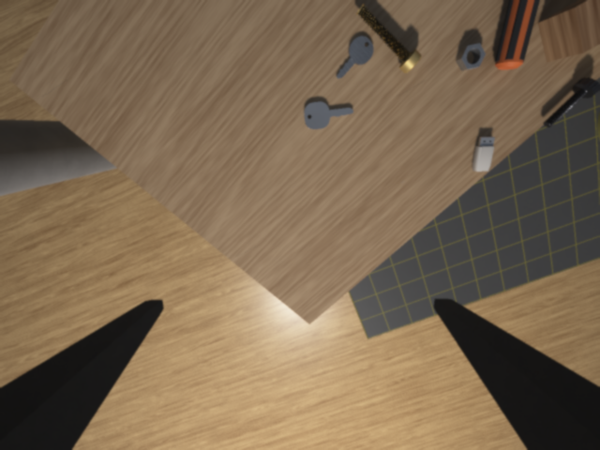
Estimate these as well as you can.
- For this image, determine the depth of the cube located at (571, 30). Report lengths in inches.
- Approx. 9.4 inches.
- Estimate the camera's range to the bolt located at (391, 41). Report lengths in inches.
- Approx. 10.0 inches.
- Give me the range from the camera to the nut located at (477, 57). Report lengths in inches.
- Approx. 10.5 inches.
- Estimate, in the real 3D scene, the distance from the nut located at (477, 57) to the plug located at (483, 154). Report lengths in inches.
- Approx. 3.5 inches.
- camera to the spot at (52, 331) longer than camera to the spot at (454, 100)? Answer yes or no.
- Yes.
- What's the depth to the plug located at (483, 154)? Report lengths in inches.
- Approx. 11.5 inches.
- Quick one: the spot at (405, 386) nearer the lens than the spot at (126, 86)? Answer yes or no.
- No.
